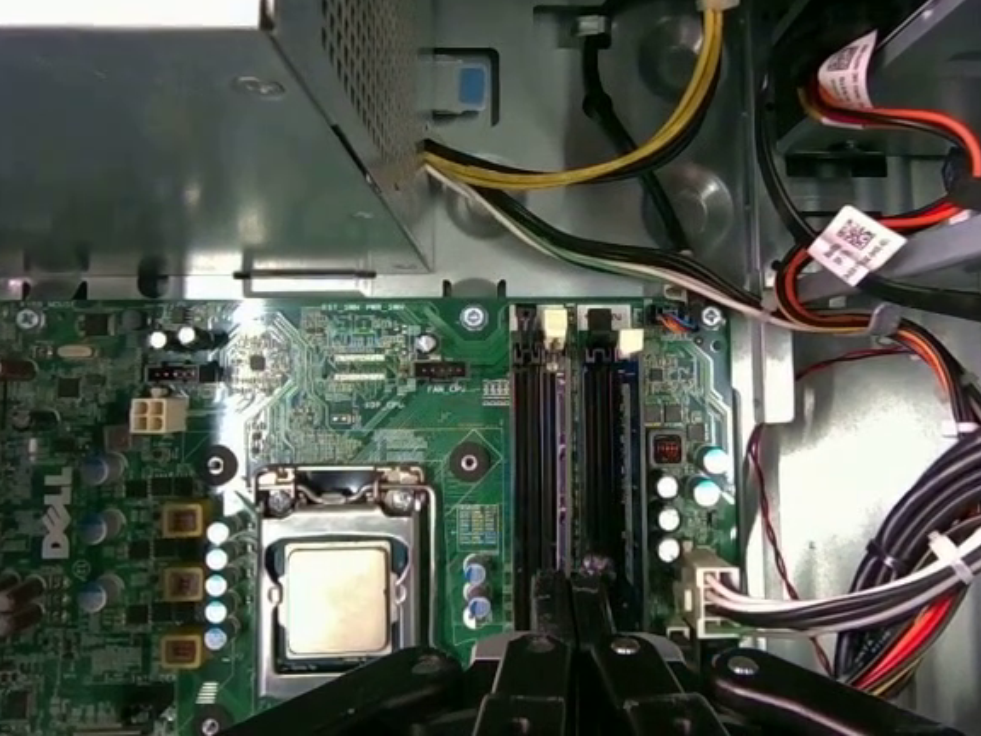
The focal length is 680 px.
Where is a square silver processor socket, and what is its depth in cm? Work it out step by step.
Position in the image: (334, 609)
Opposite edges: (336, 542), (336, 658)
Size in pixels = 658 - 542 = 116 px
Physical size ≈ 3.3 cm
Distance = focal length · physical size / size in pixels = 680 · 3.3 / 116 = 19.3 cm
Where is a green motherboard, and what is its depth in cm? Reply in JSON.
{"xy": [254, 496], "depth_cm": 19.6}
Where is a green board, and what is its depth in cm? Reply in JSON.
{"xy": [300, 382], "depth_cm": 20.3}
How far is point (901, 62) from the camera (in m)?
0.152
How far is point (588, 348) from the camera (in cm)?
19.7
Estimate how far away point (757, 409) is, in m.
0.214
